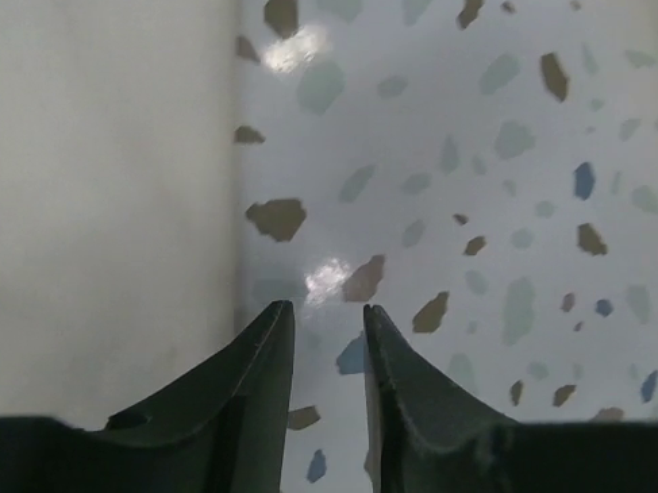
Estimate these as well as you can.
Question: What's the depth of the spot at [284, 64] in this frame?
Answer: about 17.3 cm

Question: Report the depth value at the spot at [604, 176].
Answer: about 22.1 cm

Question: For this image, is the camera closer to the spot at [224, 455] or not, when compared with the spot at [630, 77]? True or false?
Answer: true

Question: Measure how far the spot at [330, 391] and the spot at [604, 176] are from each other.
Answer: about 14.8 cm

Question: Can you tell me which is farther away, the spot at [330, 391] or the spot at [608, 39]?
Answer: the spot at [608, 39]

